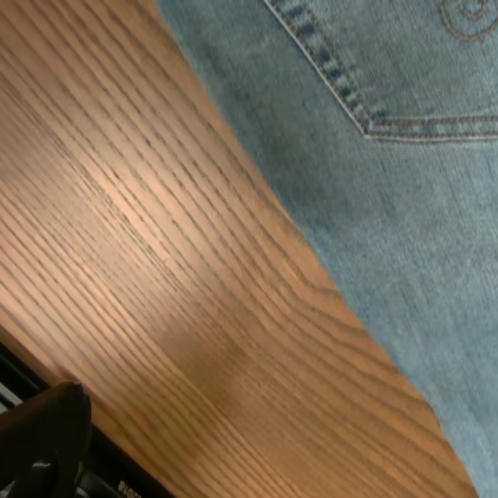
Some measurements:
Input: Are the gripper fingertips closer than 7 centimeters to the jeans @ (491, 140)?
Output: nope
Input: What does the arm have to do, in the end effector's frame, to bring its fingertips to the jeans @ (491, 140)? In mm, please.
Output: 84 millimeters right / 28 millimeters up / 130 millimeters forward
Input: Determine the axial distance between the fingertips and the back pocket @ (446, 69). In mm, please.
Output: roughly 131 millimeters
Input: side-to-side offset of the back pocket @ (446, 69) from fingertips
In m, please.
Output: 0.060 meters right
